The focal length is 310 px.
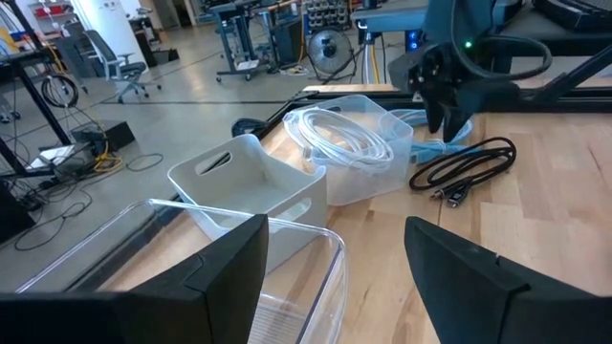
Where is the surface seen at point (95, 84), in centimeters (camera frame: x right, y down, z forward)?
(-366.2, -155.9, 526.1)

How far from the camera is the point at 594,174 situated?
38.7 centimetres

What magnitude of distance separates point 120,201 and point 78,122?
1.817 m

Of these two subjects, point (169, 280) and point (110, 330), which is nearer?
point (110, 330)

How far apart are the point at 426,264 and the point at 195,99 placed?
460.2 centimetres

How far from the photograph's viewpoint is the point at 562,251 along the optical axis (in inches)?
11.88

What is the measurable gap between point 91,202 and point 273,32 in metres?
3.424

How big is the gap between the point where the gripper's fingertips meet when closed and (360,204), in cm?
31.0

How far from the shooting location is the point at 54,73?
8.988 ft

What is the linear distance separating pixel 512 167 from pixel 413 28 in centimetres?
66.9

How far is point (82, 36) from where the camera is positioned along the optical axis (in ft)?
15.587

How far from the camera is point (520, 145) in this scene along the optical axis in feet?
1.527

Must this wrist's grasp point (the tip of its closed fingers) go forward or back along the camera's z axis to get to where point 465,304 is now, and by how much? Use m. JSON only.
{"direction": "back", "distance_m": 0.038}

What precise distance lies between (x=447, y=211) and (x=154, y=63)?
637.3 cm

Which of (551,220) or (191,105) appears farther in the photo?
(191,105)

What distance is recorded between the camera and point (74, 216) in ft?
7.414

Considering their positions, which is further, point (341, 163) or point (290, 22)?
point (290, 22)

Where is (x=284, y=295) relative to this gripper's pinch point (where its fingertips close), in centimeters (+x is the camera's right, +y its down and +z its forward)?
(-3.5, 10.3, 20.4)

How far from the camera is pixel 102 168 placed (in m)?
2.910

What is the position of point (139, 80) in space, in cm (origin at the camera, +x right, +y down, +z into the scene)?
(-293.3, -163.9, 532.1)

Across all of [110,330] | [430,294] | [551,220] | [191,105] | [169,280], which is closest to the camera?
[110,330]

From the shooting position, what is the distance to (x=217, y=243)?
0.082 meters

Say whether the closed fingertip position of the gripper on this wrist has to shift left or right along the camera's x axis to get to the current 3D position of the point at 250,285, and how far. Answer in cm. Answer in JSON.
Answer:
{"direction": "left", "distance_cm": 2.6}

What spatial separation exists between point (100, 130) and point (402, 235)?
3.683 metres

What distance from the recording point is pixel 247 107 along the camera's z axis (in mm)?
3662

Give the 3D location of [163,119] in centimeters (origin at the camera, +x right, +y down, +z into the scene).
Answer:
(-179.5, -68.4, 380.2)

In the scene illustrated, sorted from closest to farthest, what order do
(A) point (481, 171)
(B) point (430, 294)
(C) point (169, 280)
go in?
(C) point (169, 280) < (B) point (430, 294) < (A) point (481, 171)
